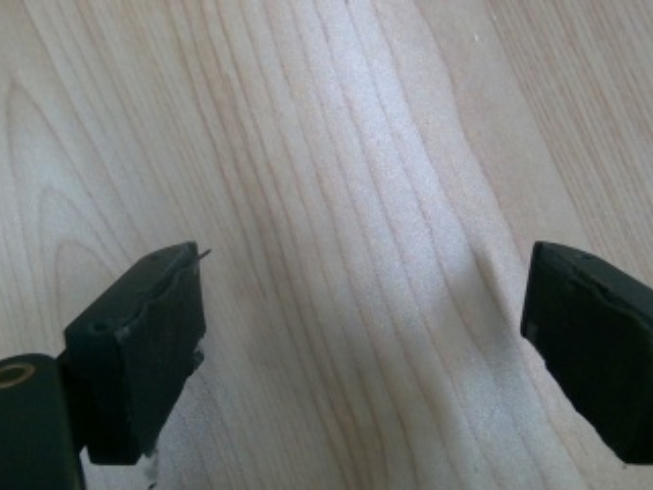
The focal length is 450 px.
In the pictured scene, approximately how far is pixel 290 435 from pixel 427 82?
0.103 m

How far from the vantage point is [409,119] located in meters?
0.122

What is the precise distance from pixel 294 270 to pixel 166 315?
0.157ft

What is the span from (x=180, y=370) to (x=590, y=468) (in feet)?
0.359

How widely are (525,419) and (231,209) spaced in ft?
0.319

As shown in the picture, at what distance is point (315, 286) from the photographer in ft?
0.393

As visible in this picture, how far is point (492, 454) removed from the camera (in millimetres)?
118

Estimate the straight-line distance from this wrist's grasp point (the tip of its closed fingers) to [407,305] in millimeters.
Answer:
17

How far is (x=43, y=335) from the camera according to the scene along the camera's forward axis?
0.119 m

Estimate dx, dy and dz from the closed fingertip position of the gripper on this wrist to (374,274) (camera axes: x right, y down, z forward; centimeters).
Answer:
(0.4, 0.2, 0.8)

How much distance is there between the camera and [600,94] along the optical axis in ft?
0.403

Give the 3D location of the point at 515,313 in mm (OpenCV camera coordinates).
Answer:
(51, 18, 120)

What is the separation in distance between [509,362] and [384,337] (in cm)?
3.4

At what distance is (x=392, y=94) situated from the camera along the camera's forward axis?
0.123m

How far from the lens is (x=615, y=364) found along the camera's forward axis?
68mm

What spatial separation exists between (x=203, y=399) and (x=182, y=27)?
10.2 centimetres

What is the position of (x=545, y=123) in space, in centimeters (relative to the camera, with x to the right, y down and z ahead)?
(6.1, -3.4, 12.2)

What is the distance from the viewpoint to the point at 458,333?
0.119m

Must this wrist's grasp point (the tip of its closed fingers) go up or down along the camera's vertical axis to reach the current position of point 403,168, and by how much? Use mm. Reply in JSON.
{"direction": "up", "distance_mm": 27}

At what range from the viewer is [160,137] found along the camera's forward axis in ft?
0.400

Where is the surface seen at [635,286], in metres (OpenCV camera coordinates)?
(0.051, 0.007, 0.072)

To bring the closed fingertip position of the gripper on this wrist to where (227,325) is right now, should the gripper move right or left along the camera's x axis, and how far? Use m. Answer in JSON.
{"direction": "left", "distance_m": 0.036}
